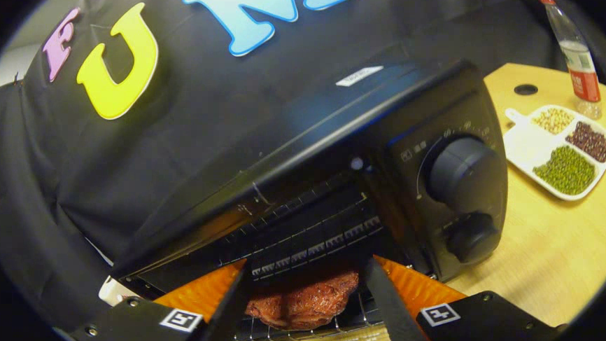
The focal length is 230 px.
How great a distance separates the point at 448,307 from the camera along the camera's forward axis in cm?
6.3

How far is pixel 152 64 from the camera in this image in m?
0.380

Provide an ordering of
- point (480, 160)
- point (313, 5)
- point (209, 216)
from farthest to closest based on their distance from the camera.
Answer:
point (313, 5), point (209, 216), point (480, 160)

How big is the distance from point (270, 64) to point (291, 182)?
0.439 m

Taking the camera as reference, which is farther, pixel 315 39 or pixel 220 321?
pixel 315 39

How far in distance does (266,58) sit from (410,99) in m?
0.444

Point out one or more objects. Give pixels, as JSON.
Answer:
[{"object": "meat", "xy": [303, 300]}, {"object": "oven rack", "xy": [303, 332]}, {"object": "electric oven", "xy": [345, 178]}]

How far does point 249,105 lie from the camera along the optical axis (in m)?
0.466

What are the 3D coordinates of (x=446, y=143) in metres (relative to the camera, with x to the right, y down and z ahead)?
(0.064, -0.013, 0.085)

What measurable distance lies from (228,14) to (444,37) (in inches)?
18.69

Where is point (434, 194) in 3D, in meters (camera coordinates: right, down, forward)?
(0.061, 0.013, 0.091)

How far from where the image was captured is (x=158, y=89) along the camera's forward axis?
43.1cm

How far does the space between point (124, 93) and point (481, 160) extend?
0.650 meters

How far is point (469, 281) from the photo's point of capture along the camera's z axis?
0.131 m

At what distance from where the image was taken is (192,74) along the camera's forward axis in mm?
429

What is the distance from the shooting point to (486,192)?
3.22 inches

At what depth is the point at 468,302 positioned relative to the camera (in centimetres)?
6.1

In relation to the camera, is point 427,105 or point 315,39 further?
point 315,39
